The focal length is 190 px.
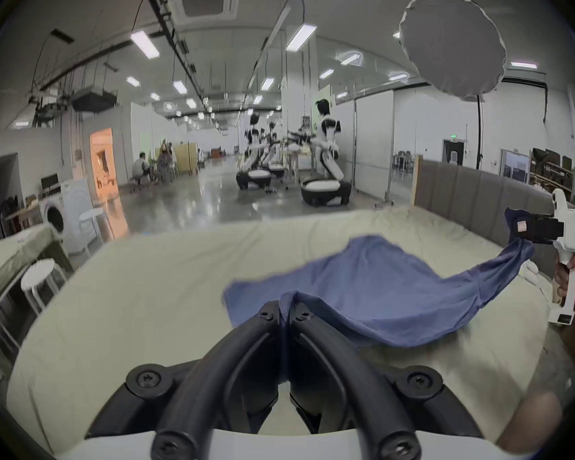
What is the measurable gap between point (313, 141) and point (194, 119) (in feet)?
23.018

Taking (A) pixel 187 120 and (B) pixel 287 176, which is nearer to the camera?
(B) pixel 287 176

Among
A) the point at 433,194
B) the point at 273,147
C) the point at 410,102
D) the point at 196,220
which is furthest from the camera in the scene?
the point at 410,102

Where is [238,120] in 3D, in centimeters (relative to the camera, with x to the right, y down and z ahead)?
(-202.7, -454.8, 695.3)

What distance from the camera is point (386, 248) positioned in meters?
0.637

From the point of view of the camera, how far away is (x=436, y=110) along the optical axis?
21.969ft

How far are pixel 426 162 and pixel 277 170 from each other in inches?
166.52

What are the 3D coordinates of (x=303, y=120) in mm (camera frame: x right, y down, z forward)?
(496, -3427, 5349)

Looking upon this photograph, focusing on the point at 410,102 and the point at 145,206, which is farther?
the point at 410,102

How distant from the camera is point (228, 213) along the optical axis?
269.9cm

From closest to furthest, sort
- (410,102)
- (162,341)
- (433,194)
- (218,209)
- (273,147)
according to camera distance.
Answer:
(162,341) → (433,194) → (218,209) → (273,147) → (410,102)

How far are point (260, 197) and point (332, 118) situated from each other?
1804mm

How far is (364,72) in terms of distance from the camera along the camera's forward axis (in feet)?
21.768

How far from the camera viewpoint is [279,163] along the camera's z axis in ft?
17.692

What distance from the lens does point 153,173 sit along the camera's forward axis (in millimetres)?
5125

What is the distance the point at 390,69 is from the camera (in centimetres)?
585.0

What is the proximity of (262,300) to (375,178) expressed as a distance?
309.4cm

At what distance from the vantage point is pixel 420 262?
545mm

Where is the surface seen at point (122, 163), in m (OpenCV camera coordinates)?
(-5.829, -2.283, 4.805)

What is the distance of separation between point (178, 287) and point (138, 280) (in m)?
0.164

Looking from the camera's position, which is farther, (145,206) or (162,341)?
(145,206)

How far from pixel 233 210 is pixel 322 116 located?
1913mm

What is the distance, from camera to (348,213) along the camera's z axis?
3.456 feet
